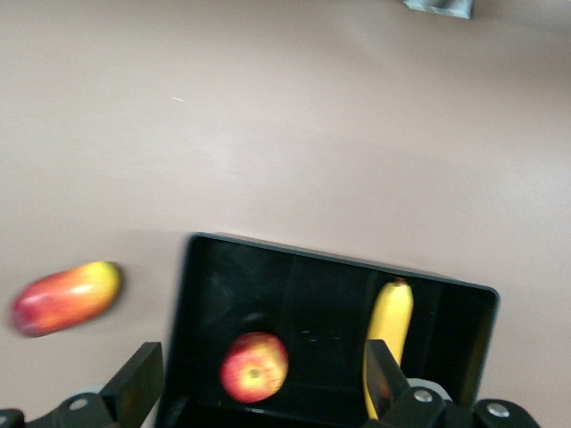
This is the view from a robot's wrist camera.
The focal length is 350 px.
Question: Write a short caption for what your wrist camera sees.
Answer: Fruit in and beside a black tray

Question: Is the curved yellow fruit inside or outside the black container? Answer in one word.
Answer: Inside

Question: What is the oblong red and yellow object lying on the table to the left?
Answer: It looks like a mango.

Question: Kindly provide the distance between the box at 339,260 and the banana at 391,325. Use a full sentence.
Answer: The 3D distance between the box at 339,260 and the banana at 391,325 comes to 10.4 centimeters.

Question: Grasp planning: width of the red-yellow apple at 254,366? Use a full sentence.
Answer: Edge to edge, the red-yellow apple at 254,366 spans 7.1 centimeters.

